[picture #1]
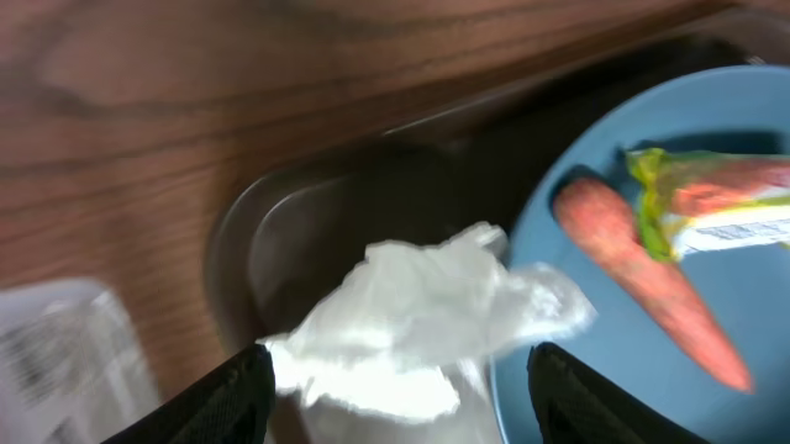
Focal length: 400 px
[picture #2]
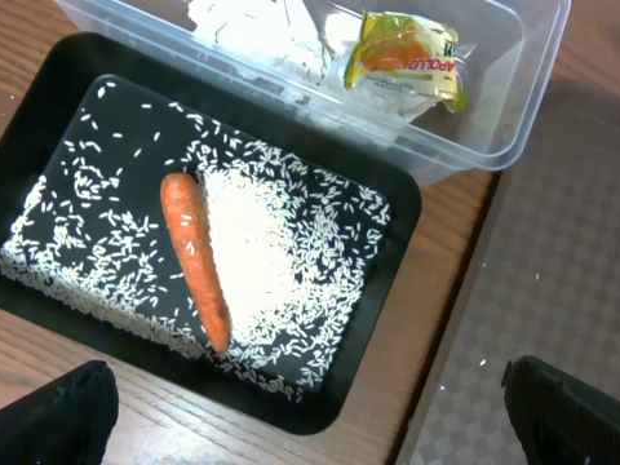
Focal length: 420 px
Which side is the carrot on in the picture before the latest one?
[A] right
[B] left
A
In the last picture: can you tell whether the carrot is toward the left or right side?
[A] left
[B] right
A
